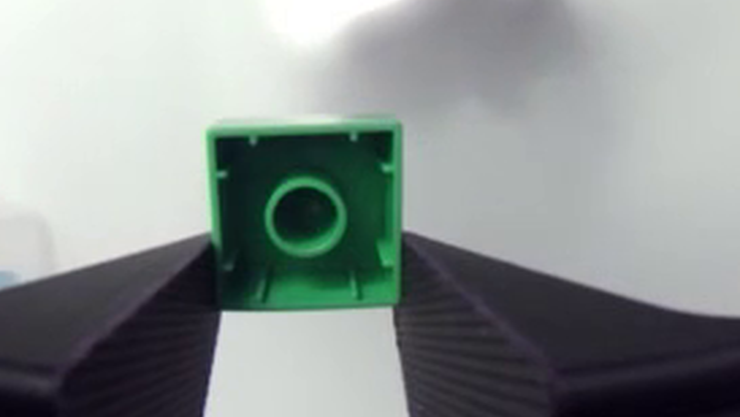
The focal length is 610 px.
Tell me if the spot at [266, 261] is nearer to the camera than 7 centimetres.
Nope.
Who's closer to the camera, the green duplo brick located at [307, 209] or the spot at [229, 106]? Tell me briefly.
Closer: the green duplo brick located at [307, 209]
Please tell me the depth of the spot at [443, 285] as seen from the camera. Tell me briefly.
It's roughly 8.3 centimetres from the lens.
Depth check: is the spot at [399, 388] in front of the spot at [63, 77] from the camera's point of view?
Yep.
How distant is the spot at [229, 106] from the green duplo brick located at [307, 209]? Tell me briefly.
Around 19.6 centimetres, point to point.
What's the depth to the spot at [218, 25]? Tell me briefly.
Depth: 30.1 centimetres.
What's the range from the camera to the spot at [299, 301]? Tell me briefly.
Looks like 11.0 centimetres.
